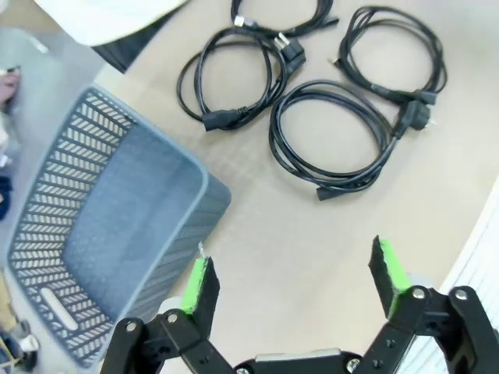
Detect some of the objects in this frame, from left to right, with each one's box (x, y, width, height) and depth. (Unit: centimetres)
gray plastic basket: [8, 87, 222, 281], 40.4 cm
coiled black power cable: [176, 27, 130, 104], 35.0 cm
coiled black power cable: [231, 0, 107, 38], 36.6 cm
coiled black power cable: [269, 80, 129, 120], 32.0 cm
coiled black power cable: [335, 6, 113, 100], 34.5 cm

